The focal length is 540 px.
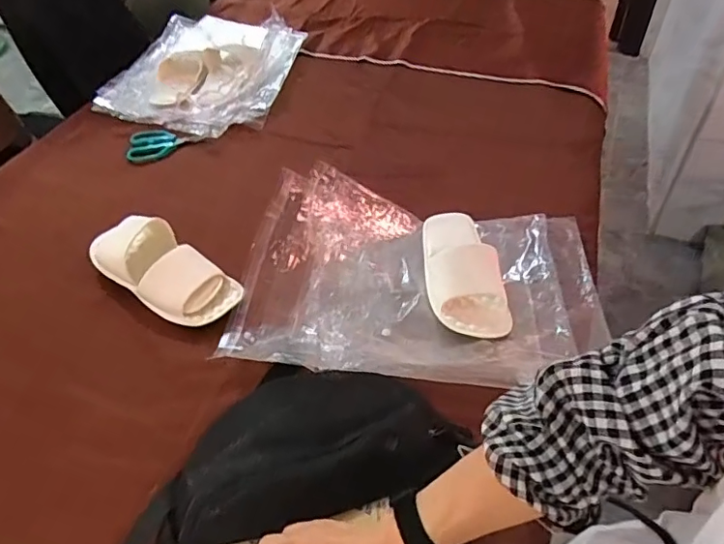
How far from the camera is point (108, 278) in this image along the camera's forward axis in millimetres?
760

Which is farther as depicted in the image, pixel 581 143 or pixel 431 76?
pixel 431 76

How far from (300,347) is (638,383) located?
379mm

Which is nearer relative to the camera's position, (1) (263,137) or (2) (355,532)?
(2) (355,532)

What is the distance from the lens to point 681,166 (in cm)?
173.8

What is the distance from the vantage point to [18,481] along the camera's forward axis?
1.931 feet

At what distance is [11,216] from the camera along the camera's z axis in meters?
0.86

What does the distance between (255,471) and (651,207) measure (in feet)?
6.19

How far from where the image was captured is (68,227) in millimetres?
848

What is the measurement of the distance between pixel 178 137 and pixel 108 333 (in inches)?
17.17

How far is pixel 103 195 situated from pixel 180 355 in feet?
1.21

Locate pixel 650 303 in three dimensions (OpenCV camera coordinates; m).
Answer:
(0.946, 0.103, 1.788)

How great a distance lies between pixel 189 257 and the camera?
0.74 m

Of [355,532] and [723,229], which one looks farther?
[723,229]

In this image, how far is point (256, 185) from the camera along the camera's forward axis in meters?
0.91

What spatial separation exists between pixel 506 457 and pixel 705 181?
1.73 metres

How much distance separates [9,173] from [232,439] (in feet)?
2.21

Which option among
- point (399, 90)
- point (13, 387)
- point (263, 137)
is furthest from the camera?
point (399, 90)

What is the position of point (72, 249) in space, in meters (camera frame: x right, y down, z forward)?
(-0.442, -0.035, 0.829)

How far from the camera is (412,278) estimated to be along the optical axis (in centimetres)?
75.7

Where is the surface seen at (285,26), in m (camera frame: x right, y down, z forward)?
(-0.174, -0.556, 1.235)

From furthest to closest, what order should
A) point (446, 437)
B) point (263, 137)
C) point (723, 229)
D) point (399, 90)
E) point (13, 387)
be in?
point (723, 229), point (399, 90), point (263, 137), point (13, 387), point (446, 437)

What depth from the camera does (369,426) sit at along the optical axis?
54.8 centimetres
